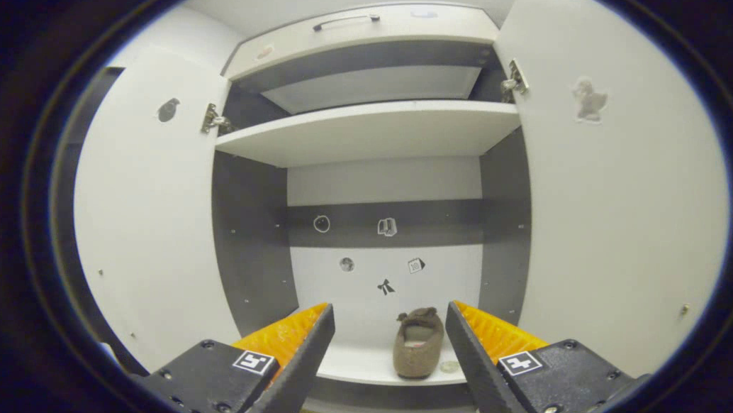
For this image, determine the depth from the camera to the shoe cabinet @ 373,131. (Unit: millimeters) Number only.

337

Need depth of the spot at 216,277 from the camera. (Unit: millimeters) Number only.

300

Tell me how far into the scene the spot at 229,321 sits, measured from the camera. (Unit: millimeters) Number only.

295

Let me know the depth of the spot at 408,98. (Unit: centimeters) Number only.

50.2

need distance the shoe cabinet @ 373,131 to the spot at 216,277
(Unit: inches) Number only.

14.7

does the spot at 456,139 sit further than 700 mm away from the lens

No.

